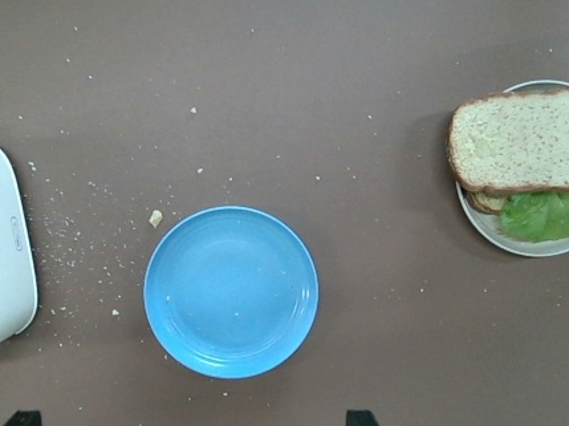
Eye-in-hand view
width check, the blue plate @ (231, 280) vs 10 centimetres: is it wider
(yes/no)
yes
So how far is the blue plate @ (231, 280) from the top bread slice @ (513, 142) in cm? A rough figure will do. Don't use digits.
thirty-four centimetres
